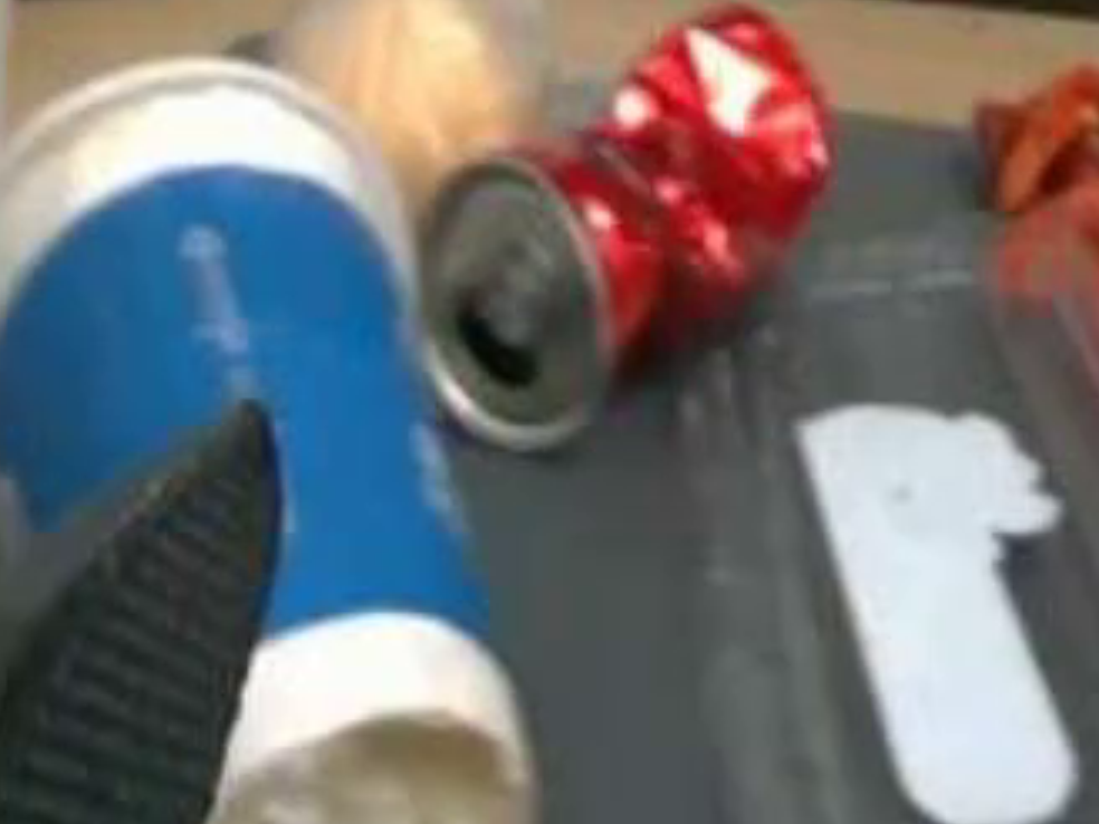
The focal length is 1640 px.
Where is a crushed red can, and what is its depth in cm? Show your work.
Position in the image: (581, 249)
Opposite edges: (563, 141), (691, 334)
Size in the image = √((691 − 563)² + (334 − 141)²) = 232 px
True size ≈ 5.4 cm
Distance from the camera = focal length × true size / size in the image = 1640 × 5.4 / 232 = 38.2 cm
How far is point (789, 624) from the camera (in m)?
0.34
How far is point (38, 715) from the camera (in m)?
0.08
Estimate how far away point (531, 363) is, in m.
0.38
